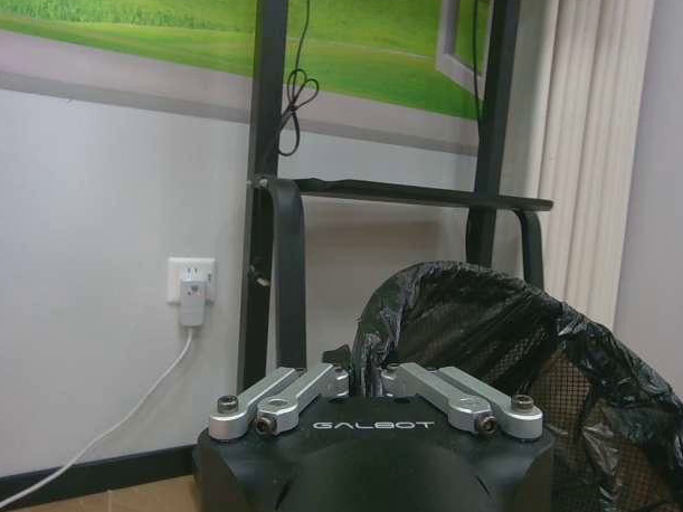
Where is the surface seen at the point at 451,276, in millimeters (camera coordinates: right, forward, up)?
(66, 266, -12)

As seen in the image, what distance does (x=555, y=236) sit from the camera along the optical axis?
1.032 metres

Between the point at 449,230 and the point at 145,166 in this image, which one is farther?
the point at 449,230

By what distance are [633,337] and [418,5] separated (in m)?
1.000

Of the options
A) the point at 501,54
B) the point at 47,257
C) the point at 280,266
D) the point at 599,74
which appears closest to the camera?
the point at 280,266

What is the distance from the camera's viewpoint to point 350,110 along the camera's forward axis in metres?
0.920

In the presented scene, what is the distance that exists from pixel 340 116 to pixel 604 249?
75.4cm

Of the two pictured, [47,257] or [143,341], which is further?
[143,341]

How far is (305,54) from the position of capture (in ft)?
2.819

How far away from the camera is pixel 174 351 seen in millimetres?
826

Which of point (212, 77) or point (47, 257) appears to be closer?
point (47, 257)

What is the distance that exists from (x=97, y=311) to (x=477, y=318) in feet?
2.312

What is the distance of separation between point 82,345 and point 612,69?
4.217 feet

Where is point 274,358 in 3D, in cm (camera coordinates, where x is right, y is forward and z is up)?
(-13.9, 90.3, -21.1)

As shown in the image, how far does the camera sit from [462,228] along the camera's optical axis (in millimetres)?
1104

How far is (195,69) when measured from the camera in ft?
2.537

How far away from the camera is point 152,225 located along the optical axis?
30.65 inches

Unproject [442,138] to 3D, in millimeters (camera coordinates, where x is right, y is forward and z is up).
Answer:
(237, 1036, 278)

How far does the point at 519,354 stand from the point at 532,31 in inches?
37.34

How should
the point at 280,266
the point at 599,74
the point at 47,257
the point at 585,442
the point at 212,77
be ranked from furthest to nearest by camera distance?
the point at 599,74, the point at 212,77, the point at 47,257, the point at 280,266, the point at 585,442

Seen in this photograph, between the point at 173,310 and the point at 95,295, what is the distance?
134mm

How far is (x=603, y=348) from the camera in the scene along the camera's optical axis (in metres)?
0.276

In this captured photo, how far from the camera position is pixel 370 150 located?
955mm
